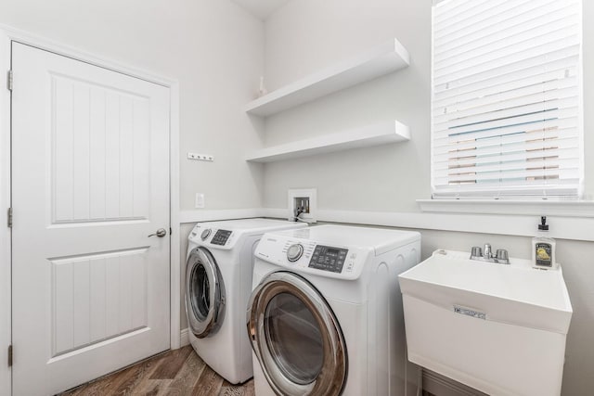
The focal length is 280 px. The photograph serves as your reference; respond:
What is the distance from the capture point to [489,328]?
887 mm

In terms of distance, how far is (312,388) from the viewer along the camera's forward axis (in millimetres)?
1160

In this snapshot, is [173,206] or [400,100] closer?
[400,100]

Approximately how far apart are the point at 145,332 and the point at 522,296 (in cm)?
220

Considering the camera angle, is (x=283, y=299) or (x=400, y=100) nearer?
(x=283, y=299)

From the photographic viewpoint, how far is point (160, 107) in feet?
6.65

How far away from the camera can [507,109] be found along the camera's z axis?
142 centimetres

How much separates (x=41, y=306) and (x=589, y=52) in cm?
301

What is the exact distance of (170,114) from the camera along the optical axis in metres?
2.08

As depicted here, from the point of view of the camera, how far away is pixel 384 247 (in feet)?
3.86

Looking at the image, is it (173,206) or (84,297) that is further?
(173,206)

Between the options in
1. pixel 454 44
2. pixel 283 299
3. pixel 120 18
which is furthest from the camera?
pixel 120 18

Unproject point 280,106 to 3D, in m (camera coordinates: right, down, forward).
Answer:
(-0.14, -0.81, 2.43)

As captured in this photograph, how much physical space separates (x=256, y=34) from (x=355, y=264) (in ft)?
8.36

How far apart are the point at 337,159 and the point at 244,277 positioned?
1.10m

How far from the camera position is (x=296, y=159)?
95.7 inches

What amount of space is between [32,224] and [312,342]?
1.66m

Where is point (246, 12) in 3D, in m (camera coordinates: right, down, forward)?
(-0.47, -1.74, 2.60)

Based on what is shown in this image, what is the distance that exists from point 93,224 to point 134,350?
2.95 feet

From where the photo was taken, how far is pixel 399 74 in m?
1.75

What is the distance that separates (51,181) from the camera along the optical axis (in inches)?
63.4

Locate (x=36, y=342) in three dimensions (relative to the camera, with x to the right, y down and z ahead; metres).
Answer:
(-1.47, 0.82, 1.56)

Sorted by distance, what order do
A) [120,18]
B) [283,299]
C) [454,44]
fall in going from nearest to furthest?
[283,299] → [454,44] → [120,18]
